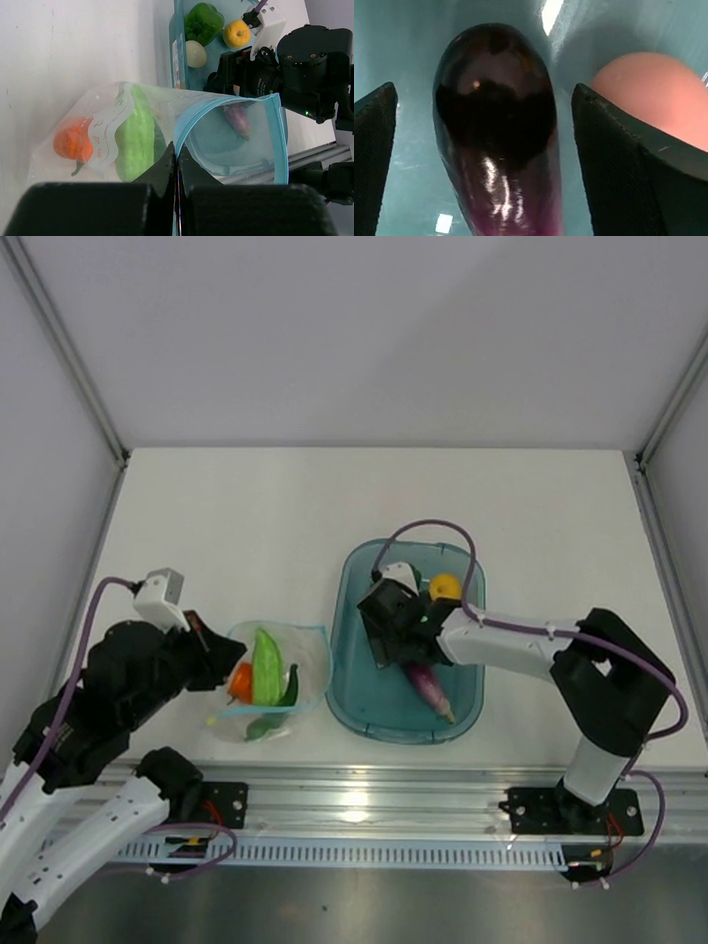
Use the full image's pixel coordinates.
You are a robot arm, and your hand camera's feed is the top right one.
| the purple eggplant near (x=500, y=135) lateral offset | Right 0.6 cm. |
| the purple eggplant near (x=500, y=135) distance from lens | 13.0 cm. |
